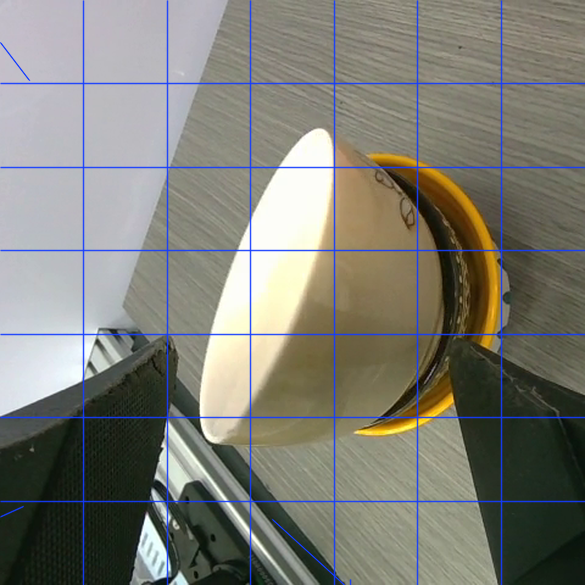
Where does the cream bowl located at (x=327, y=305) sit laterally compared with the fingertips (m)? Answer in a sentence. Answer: The lateral shift required before the jaws line up with the cream bowl located at (x=327, y=305) is 0.003 m to the right.
